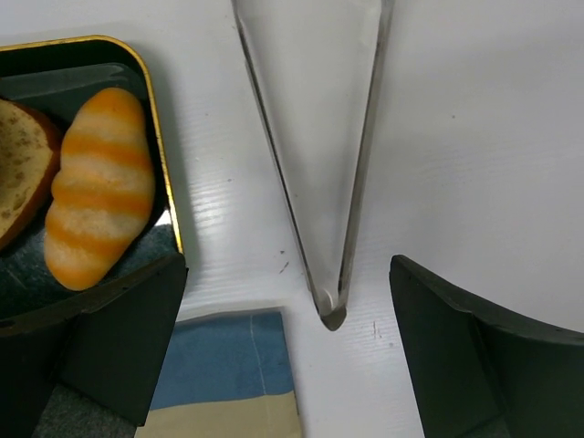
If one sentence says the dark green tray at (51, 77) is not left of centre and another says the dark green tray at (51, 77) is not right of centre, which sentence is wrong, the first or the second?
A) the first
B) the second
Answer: A) the first
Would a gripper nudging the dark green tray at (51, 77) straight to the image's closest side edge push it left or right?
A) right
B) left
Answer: B) left
